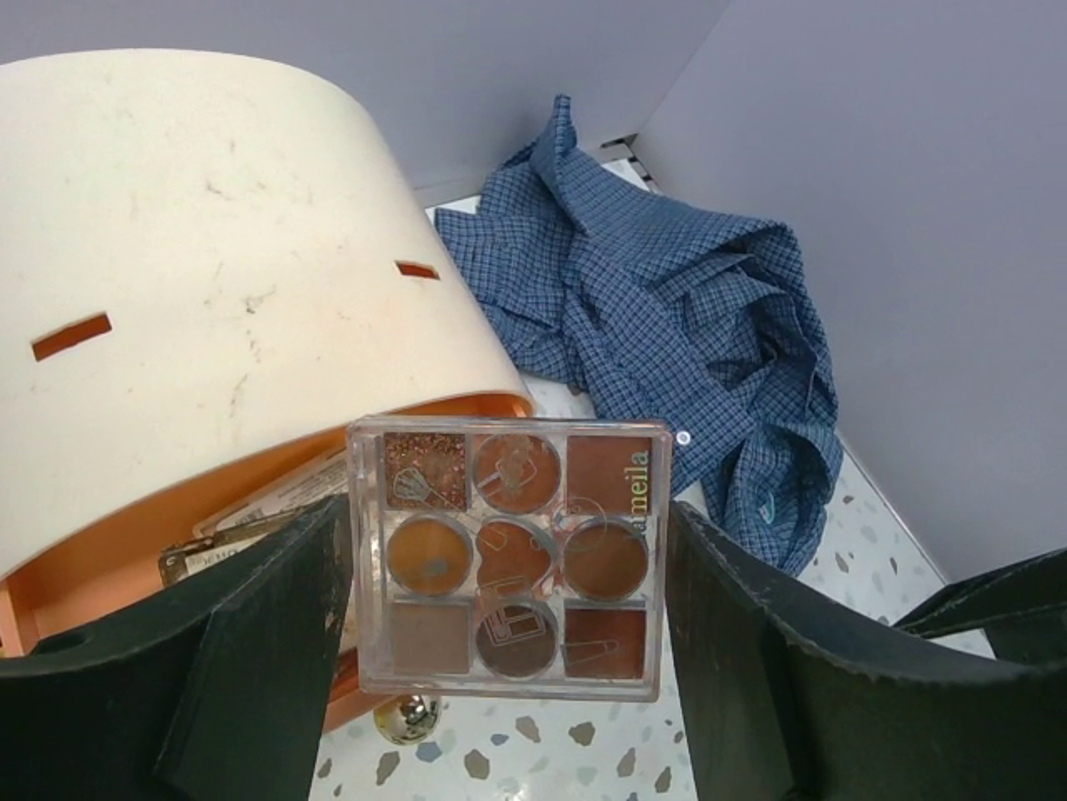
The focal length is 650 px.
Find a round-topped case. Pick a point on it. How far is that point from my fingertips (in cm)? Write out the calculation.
Where the fingertips would meet: at (508, 513), depth ≈ 14.8 cm
Round-topped case: at (200, 284), depth ≈ 20.1 cm
Ahead = object depth - fingertip depth = 20.1 - 14.8 = 5.3 cm
Right of the fingertips ≈ -9.9 cm
Down from the fingertips ≈ -6.2 cm
Distance = √(ahead² + right² + down²) = √(5.3² + (-9.9)² + (-6.2)²) = 12.8 cm
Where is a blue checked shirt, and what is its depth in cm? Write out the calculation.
Position in the image: (667, 317)
Opposite edges: (492, 172), (842, 449)
Size in the image = √((842 - 492)² + (449 - 172)²) = 446 px
Actual size ≈ 41.5 cm
Depth = focal length × actual size / size in the image = 650 × 41.5 / 446 = 60.5 cm
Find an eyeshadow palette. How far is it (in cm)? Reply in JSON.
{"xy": [509, 556], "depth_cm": 13.8}
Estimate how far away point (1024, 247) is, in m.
0.553
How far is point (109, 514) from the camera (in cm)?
17.3
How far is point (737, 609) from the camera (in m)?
0.085
